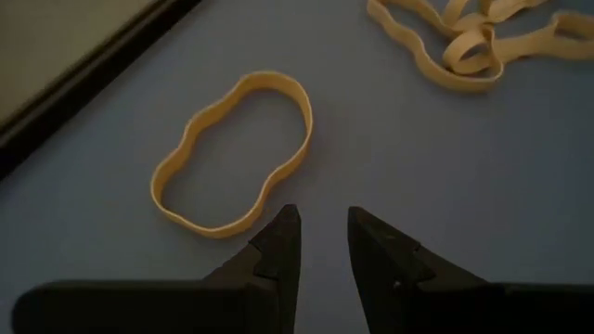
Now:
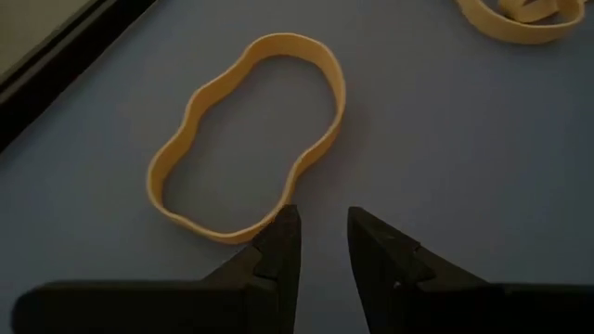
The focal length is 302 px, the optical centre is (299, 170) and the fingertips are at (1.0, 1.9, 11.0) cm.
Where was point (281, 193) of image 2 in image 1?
[257, 198]
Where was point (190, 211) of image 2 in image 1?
[185, 211]
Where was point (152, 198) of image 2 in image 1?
[155, 199]
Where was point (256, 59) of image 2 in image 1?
[245, 90]
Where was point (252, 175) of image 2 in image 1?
[236, 183]
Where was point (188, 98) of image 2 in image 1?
[188, 120]
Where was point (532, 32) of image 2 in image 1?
[465, 82]
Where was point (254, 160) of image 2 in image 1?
[238, 171]
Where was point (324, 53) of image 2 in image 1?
[297, 88]
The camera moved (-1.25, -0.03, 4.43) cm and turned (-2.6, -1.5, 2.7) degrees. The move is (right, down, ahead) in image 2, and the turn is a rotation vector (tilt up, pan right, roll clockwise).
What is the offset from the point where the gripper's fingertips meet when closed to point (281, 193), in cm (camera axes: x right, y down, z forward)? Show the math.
Same point in image 1: (257, 198)
Lens distortion: small
With the camera's turn undone = (257, 198) rotated by (2.6, 1.5, -2.7) degrees = (266, 186)
Disparity in x = 266 − 281 = -15 px
Pixels from centre = 266 − 299 = -33 px
Depth = (focal length × move right − pixels from centre × move ahead) ÷ disparity = (302 × (-1.25) − (-33) × 4.43) ÷ (-15) = (-377.5 − (-146.19)) ÷ (-15) = -231.31 ÷ (-15) = 15.4 cm
Right of the camera = (x − centre x) × depth ÷ focal length = (281 − 299) × 15.4 ÷ 302 = -0.9 cm
Down from the camera = (y − centre y) × depth ÷ focal length = (193 − 170) × 15.4 ÷ 302 = 1.2 cm
Offset = (right, down, depth) − fingertips = (-0.9, 1.2, 15.4) − (1.0, 1.9, 11.0) = (-1.9, -0.7, 4.4) cm
Is that point where the fingertips would close? no
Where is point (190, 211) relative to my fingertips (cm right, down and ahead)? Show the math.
Same point in image 1: (185, 211)
Lens distortion: small
With the camera's turn undone = (185, 211) rotated by (2.6, 1.5, -2.7) degrees = (196, 202)
Disparity in y = 202 − 211 = -9 px, too small to triangulate
Estimated depth ≈ 16.3 cm
Right of the camera = (x − centre x) × depth ÷ focal length = (190 − 299) × 16.3 ÷ 302 = -5.9 cm
Down from the camera = (y − centre y) × depth ÷ focal length = (211 − 170) × 16.3 ÷ 302 = 2.2 cm
Offset = (right, down, depth) − fingertips = (-5.9, 2.2, 16.3) − (1.0, 1.9, 11.0) = (-6.9, 0.3, 5.3) cm
Is that point where the fingertips would close? no
